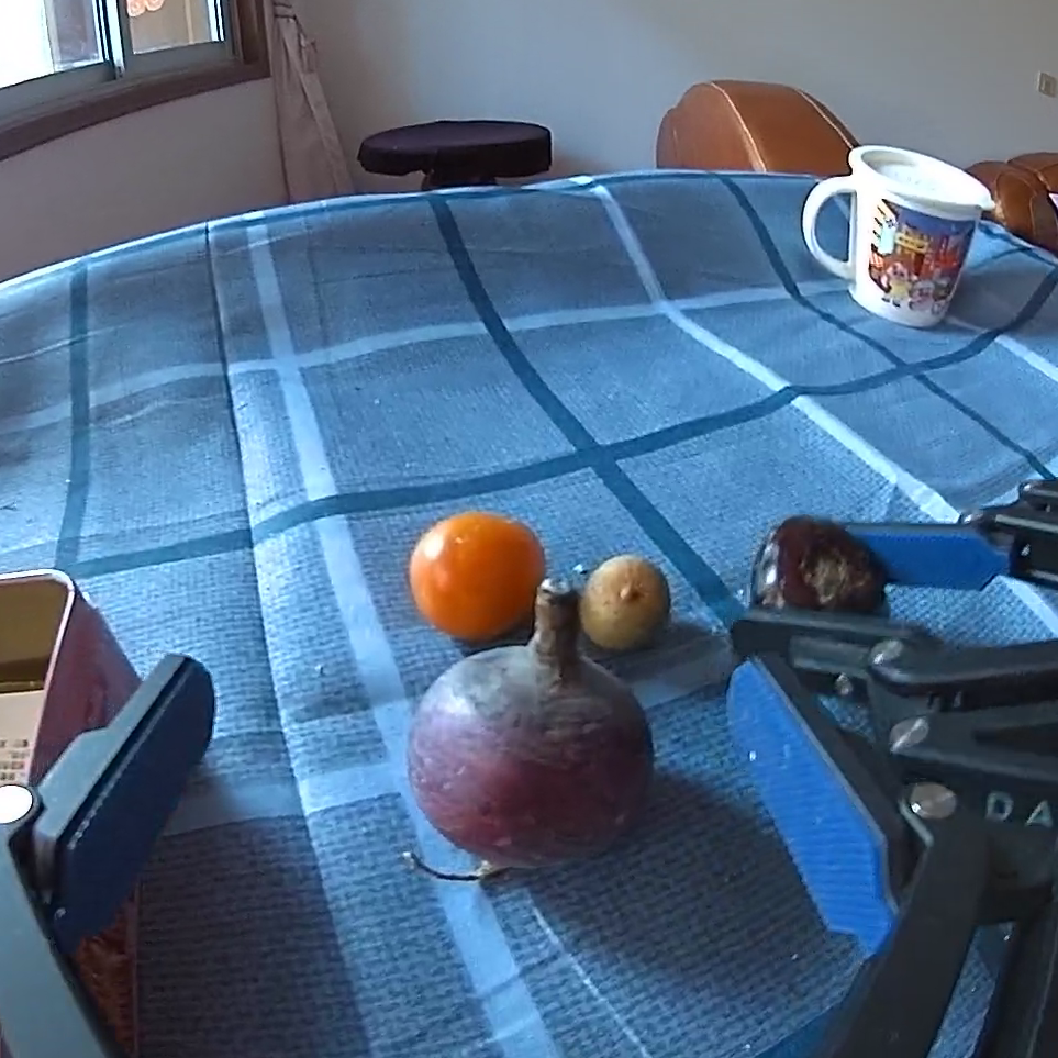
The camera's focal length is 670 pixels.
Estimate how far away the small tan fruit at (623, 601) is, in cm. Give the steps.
Real size ≈ 2.6 cm
Endpoints: (617, 556), (631, 651)
Size in the image = √((631 − 617)² + (651 − 556)²) = 96 px
Depth = focal length × real size ÷ size in the image = 670 × 2.6 ÷ 96 = 18.1 cm
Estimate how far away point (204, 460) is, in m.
0.261
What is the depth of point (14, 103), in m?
1.028
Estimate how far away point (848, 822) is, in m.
0.067
